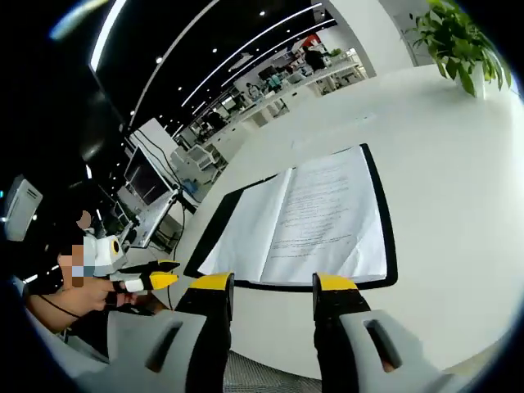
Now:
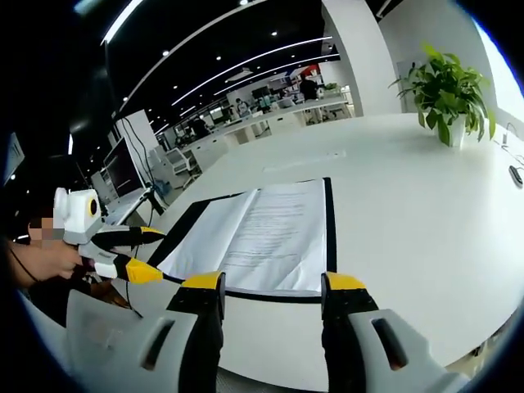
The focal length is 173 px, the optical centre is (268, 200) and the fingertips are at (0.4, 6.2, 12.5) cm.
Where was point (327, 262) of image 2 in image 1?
[384, 240]
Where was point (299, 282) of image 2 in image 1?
[359, 267]
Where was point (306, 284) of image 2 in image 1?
[367, 267]
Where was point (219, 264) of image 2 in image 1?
[265, 258]
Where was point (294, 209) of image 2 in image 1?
[337, 183]
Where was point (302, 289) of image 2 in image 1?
[363, 274]
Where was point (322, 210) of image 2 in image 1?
[368, 180]
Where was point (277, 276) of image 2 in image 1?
[334, 262]
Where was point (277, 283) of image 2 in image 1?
[335, 271]
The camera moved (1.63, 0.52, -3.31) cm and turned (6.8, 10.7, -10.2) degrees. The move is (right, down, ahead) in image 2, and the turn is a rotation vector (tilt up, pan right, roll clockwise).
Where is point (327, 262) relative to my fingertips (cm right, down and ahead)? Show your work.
Same point in image 1: (384, 240)
Lens distortion: too large to triangulate
Depth ≈ 23.5 cm
Right of the camera ≈ 8.6 cm
Down from the camera ≈ 9.2 cm
Offset = (right, down, depth) - fingertips = (8.6, 9.2, 23.5) - (0.4, 6.2, 12.5) = (8.2, 3.0, 11.0) cm
Between the fingers? no
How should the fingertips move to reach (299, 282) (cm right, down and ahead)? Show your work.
Same point in image 1: (359, 267)
Lens distortion: too large to triangulate
Depth ≈ 21.2 cm
Right of the camera ≈ 4.1 cm
Down from the camera ≈ 11.1 cm
Offset = (right, down, depth) - fingertips = (4.1, 11.1, 21.2) - (0.4, 6.2, 12.5) = (3.7, 4.9, 8.7) cm
Between the fingers? no
